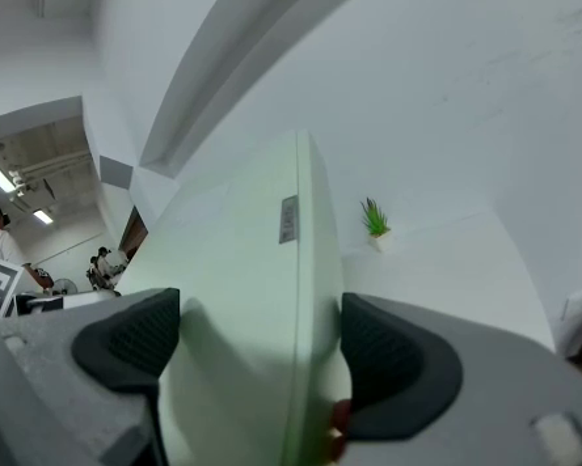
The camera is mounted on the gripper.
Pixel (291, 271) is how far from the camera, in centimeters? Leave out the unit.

8.8

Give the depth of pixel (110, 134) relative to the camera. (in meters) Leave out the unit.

0.771

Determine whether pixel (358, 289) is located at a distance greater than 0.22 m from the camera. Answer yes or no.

Yes.

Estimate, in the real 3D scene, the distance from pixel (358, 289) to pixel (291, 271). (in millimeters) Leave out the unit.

408

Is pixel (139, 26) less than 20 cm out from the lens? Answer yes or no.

No.

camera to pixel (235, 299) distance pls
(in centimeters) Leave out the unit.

9.2

